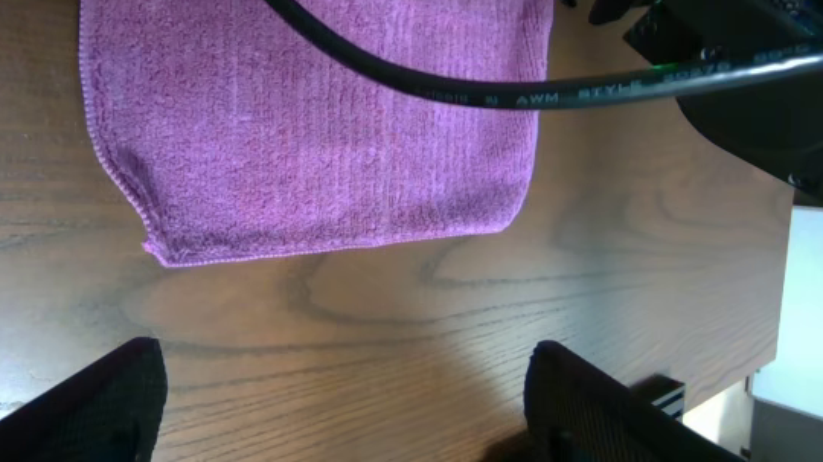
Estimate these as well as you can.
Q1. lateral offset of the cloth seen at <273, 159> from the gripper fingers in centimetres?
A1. That's 3.5 cm left.

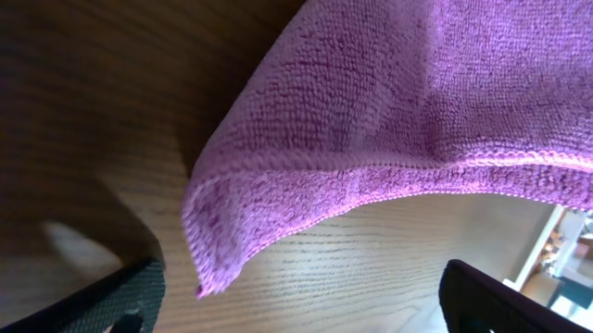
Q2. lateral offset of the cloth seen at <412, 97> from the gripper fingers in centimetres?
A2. That's 4.1 cm right.

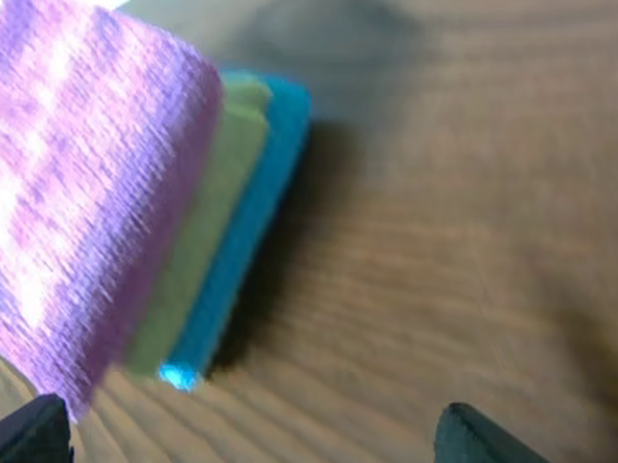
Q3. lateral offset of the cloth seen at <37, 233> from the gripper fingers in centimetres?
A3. That's 7.3 cm left.

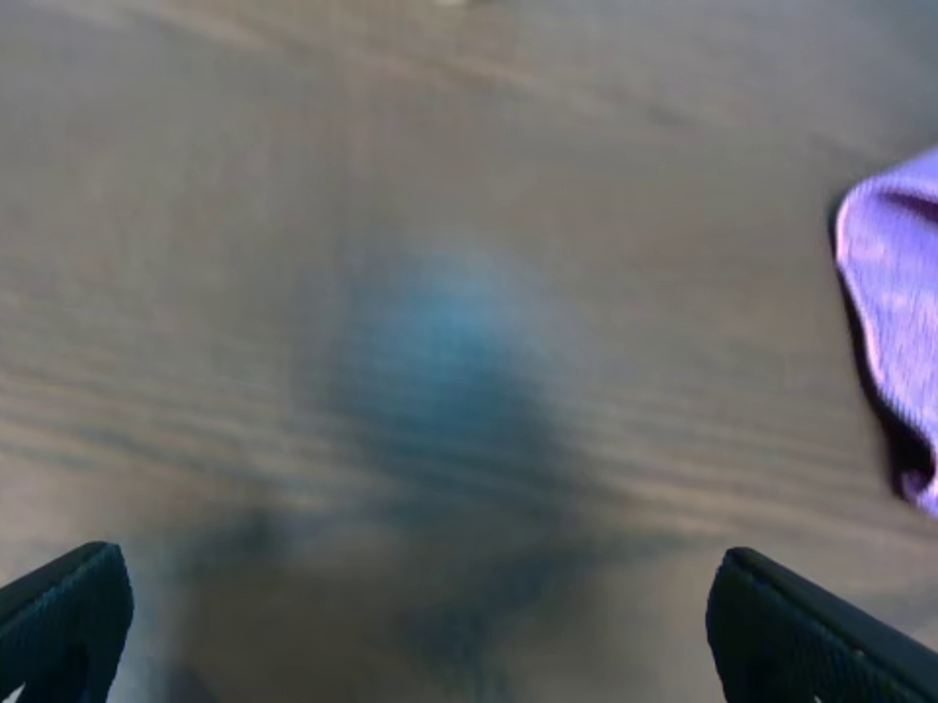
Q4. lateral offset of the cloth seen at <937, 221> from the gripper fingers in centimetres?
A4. That's 22.9 cm right.

